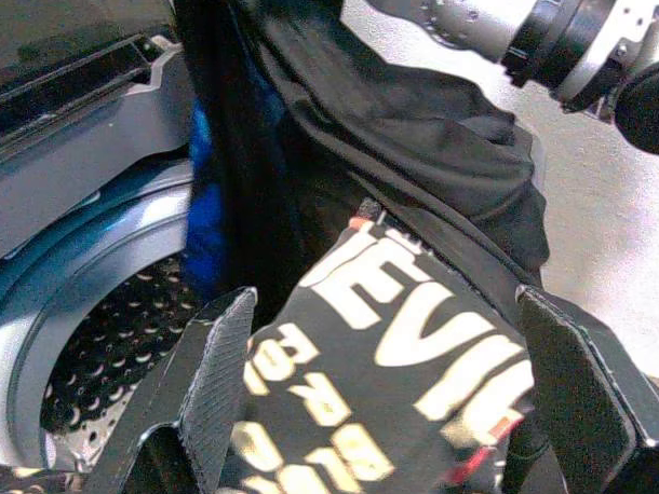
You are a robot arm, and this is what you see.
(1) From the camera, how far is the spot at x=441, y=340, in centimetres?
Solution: 19.0
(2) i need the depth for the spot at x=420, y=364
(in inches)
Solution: 7.2
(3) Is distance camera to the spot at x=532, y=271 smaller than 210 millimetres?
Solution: nope
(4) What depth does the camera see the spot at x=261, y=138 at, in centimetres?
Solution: 30.3
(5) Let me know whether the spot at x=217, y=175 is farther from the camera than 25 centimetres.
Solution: yep
